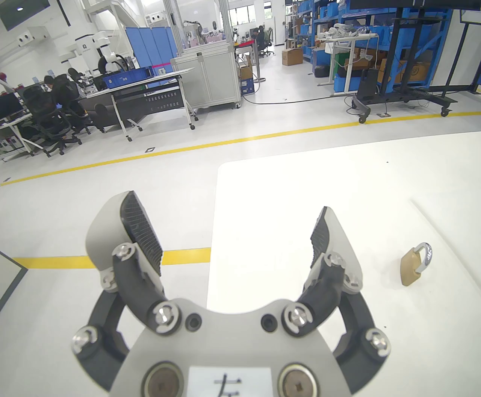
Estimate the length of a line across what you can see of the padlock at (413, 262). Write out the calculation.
True size ≈ 3.2 cm
Edge pixels: (405, 254), (422, 271)
Size in the image = √((422 − 405)² + (271 − 254)²) = 24 px
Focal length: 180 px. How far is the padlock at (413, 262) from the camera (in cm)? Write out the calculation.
Distance from the camera = focal length × true size / size in the image = 180 × 3.2 / 24 = 24.0 cm
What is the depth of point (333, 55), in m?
3.092
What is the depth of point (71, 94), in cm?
315.8
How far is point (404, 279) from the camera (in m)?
0.234
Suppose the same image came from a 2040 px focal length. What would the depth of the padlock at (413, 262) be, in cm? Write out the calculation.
Distance from the camera = focal length × true size / size in the image = 2040 × 3.2 / 24 = 272.0 cm
